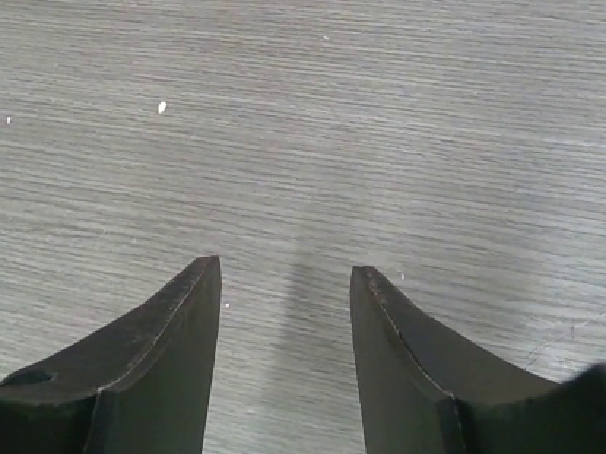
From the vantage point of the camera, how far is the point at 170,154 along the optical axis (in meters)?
0.261

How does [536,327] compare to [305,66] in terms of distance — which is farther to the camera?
[305,66]

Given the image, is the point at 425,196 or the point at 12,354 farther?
the point at 12,354

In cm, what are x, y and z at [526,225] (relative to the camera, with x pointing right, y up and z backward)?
(9.1, 0.1, -23.3)

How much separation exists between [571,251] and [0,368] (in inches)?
10.05

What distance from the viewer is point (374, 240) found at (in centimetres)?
24.2

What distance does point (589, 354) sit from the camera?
0.224 meters

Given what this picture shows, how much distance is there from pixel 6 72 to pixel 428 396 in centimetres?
28.4

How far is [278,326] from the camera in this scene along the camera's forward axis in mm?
244

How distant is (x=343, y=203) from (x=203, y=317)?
131mm

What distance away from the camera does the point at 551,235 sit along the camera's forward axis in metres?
0.231

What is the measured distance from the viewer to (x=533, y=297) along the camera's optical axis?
23.0cm

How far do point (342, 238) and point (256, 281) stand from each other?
4.1 centimetres

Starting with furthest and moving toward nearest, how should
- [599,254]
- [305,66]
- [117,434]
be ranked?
1. [305,66]
2. [599,254]
3. [117,434]

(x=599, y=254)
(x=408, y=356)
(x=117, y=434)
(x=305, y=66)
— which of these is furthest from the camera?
(x=305, y=66)

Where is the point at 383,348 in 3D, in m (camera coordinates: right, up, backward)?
(0.013, -0.020, -0.097)

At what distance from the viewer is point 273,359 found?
0.243 metres

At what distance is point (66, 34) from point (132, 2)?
0.037 metres

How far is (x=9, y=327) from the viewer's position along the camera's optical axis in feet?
0.866

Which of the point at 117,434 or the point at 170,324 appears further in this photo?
the point at 170,324

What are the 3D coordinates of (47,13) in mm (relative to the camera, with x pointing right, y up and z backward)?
(-128, 107, -279)

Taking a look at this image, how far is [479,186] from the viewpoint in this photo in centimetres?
23.7

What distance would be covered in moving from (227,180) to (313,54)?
6.8cm
